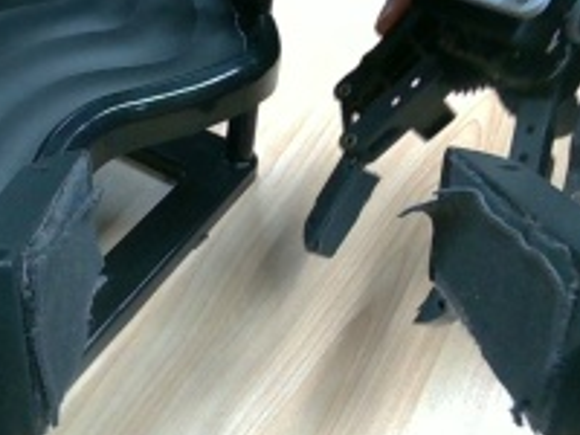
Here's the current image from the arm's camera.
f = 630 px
Q1. Which object lies further away from the lens, the spot at pixel (x=491, y=175) or the spot at pixel (x=271, y=155)? Use a full sentence.
A1. From the camera's viewpoint, the farther of the spot at pixel (x=491, y=175) and the spot at pixel (x=271, y=155) is the spot at pixel (x=271, y=155).

Q2. Which one is deeper in the image, the spot at pixel (x=549, y=314) or the spot at pixel (x=18, y=15)? Use a full sentence.
A2. Out of the spot at pixel (x=18, y=15) and the spot at pixel (x=549, y=314), the one further from the camera is the spot at pixel (x=18, y=15).

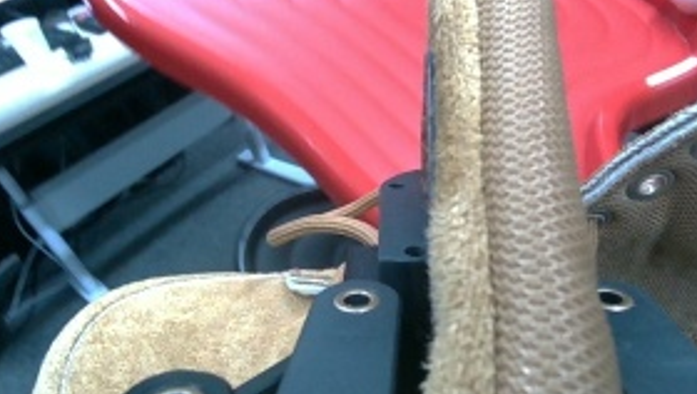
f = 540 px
Q3. Which object lies further away from the lens, the spot at pixel (x=352, y=355) or the spot at pixel (x=88, y=290)? Use a full sentence.
A3. From the camera's viewpoint, the farther of the spot at pixel (x=352, y=355) and the spot at pixel (x=88, y=290) is the spot at pixel (x=88, y=290).

Q4. Which one is deeper in the image, the spot at pixel (x=26, y=170) or the spot at pixel (x=521, y=130)? Use a full sentence.
A4. Out of the spot at pixel (x=521, y=130) and the spot at pixel (x=26, y=170), the one further from the camera is the spot at pixel (x=26, y=170).

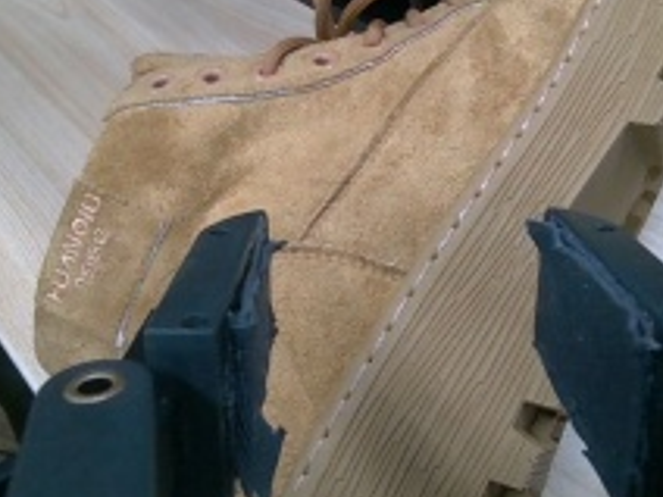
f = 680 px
Q5. Which object lies further away from the lens, the spot at pixel (x=86, y=320) or the spot at pixel (x=505, y=301)? Use a full sentence.
A5. From the camera's viewpoint, the farther of the spot at pixel (x=86, y=320) and the spot at pixel (x=505, y=301) is the spot at pixel (x=86, y=320).

Q6. Which one is deeper in the image, the spot at pixel (x=207, y=92) or the spot at pixel (x=576, y=76)? Use a full sentence.
A6. Out of the spot at pixel (x=576, y=76) and the spot at pixel (x=207, y=92), the one further from the camera is the spot at pixel (x=207, y=92).

